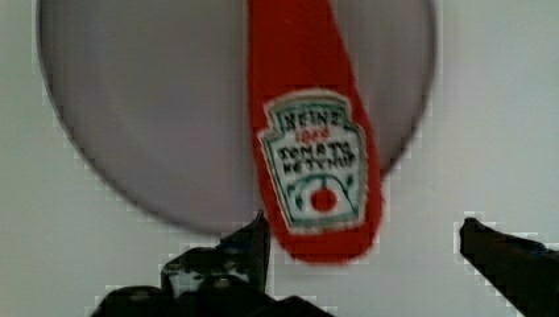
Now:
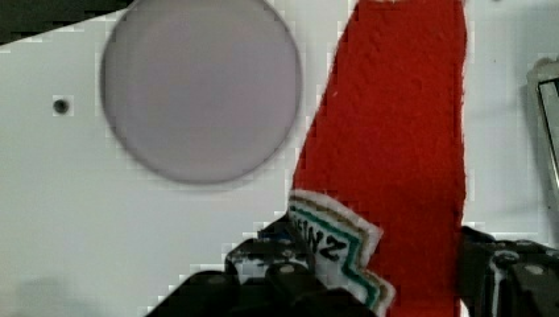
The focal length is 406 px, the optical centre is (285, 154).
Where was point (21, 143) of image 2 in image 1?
out of view
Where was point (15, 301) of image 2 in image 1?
out of view
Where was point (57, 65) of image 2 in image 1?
out of view
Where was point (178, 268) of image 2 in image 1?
out of view
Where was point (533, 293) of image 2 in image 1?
on the gripper
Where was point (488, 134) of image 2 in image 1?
out of view
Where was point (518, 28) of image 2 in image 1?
out of view
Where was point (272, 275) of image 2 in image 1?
on the gripper
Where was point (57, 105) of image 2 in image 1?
out of view
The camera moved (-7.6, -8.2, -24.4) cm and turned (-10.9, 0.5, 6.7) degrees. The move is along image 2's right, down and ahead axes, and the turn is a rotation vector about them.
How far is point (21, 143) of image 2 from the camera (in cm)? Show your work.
In image 1: out of view, so can't triangulate
Estimated depth ≈ 46.0 cm
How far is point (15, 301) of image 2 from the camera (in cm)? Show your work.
In image 1: out of view, so can't triangulate
Estimated depth ≈ 46.2 cm
